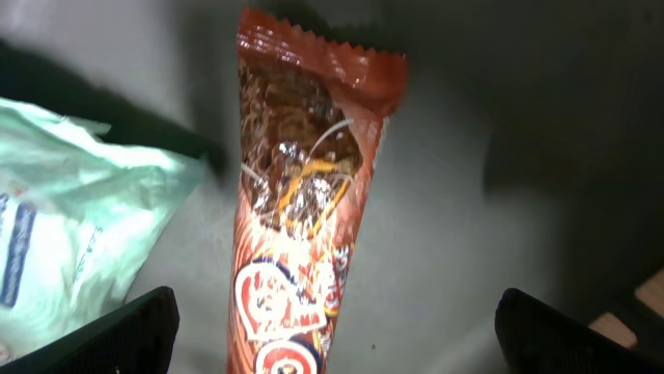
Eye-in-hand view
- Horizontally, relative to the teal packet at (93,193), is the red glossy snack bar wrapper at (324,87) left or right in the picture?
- Right
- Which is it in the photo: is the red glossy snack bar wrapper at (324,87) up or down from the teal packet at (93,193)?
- Up
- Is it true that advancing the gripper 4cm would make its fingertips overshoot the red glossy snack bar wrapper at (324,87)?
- Yes
